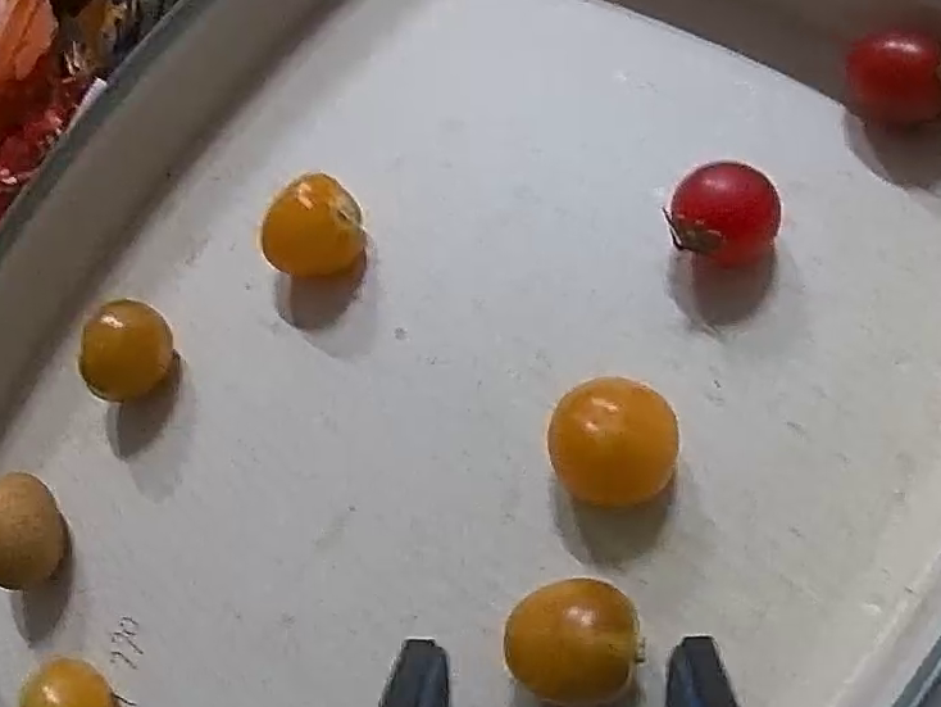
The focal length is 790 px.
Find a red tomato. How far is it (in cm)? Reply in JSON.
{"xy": [726, 205], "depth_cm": 13.2}
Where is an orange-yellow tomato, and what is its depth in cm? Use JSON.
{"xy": [313, 235], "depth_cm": 14.9}
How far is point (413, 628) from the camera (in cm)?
14.2
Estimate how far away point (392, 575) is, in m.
0.145
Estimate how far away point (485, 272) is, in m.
0.156
